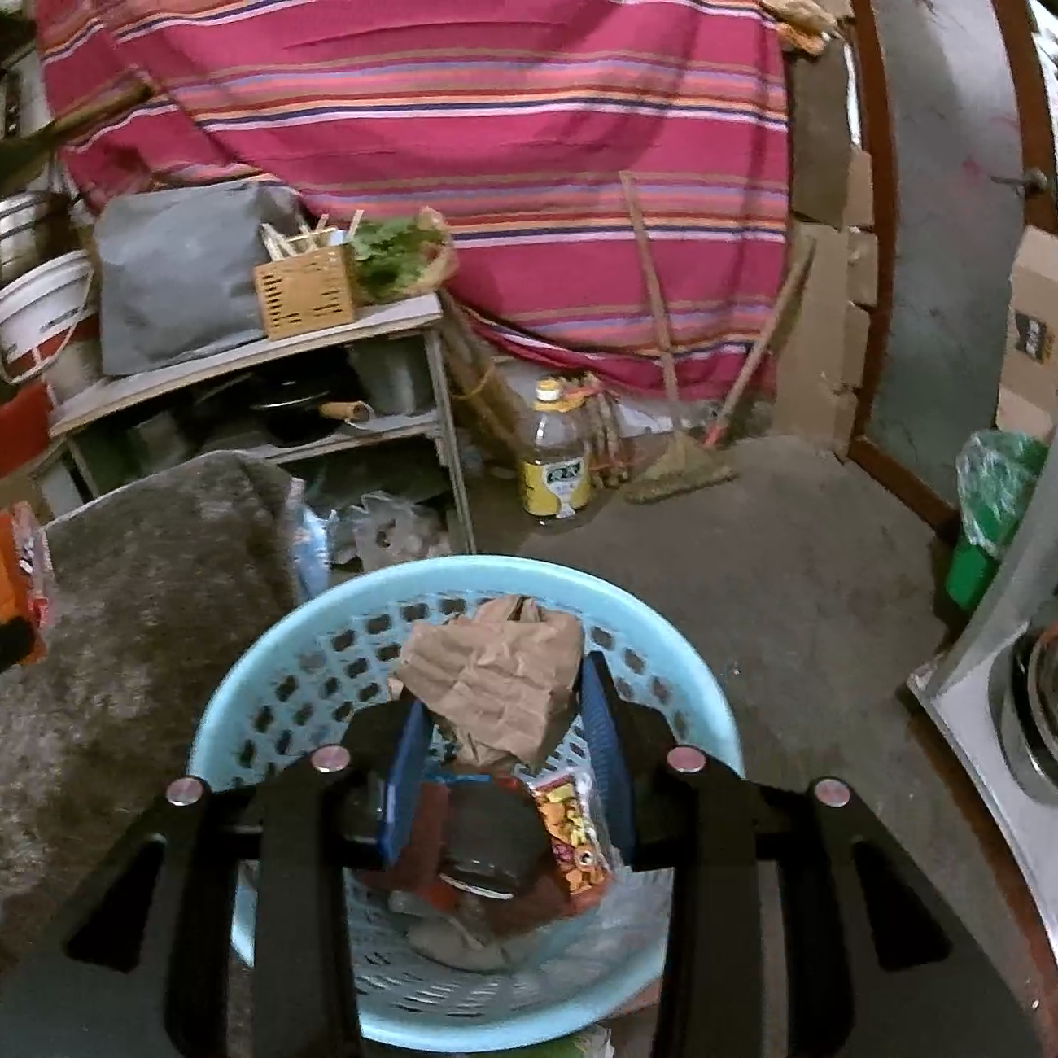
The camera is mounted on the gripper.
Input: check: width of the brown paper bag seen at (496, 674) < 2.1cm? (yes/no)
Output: No
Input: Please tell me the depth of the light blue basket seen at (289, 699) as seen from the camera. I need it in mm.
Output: I'd say 253mm.
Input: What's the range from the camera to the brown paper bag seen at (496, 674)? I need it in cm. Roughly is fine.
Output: Its depth is about 11cm.
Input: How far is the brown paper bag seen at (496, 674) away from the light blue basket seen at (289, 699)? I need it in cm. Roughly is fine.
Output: About 20cm.
